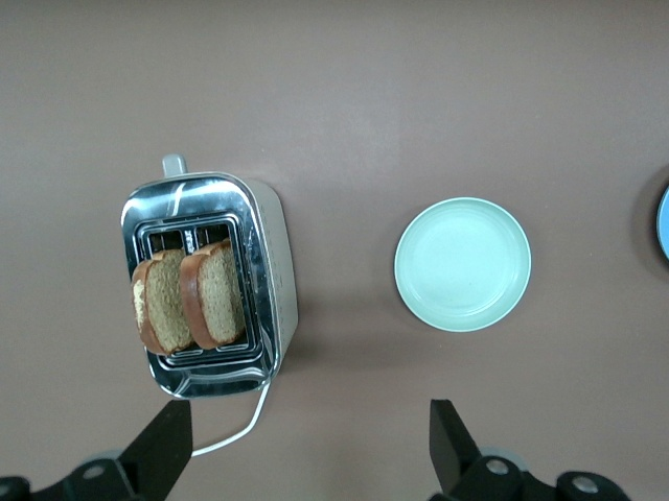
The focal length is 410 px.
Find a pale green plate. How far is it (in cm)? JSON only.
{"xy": [463, 258], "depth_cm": 60.5}
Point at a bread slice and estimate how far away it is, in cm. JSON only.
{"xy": [210, 286], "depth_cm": 41.5}
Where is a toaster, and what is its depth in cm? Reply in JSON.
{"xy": [184, 211], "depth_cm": 42.7}
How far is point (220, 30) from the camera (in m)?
0.574
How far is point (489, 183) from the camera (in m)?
0.594
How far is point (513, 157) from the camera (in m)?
0.588
